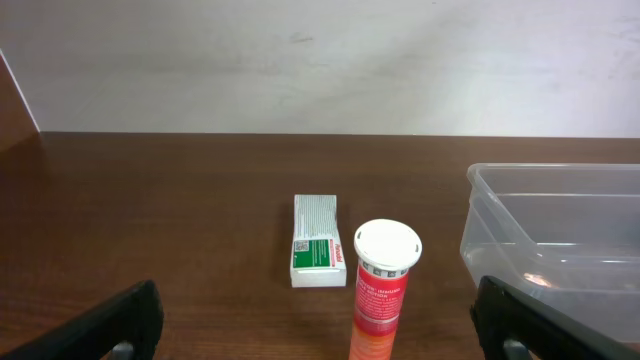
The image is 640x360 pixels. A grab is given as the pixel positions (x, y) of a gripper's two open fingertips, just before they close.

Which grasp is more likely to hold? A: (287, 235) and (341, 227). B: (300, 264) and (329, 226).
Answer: A

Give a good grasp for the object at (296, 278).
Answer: [[285, 243], [346, 241]]

